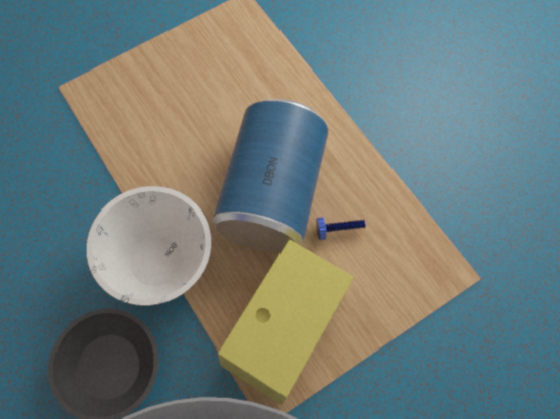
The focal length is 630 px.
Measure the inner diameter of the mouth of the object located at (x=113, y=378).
7.6 cm
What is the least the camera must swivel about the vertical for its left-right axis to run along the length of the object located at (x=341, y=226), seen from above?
8°
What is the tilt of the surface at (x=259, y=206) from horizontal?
1°
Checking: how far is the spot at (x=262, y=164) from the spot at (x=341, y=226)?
9.5 cm
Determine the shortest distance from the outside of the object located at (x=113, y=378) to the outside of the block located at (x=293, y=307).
4.6 cm
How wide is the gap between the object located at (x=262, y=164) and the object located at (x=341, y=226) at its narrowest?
1.2 cm
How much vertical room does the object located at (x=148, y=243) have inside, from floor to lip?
4.5 cm
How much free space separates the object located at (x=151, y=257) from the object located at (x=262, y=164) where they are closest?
0.7 cm
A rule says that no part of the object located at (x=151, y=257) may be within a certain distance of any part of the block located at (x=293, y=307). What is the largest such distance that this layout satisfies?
4.3 cm
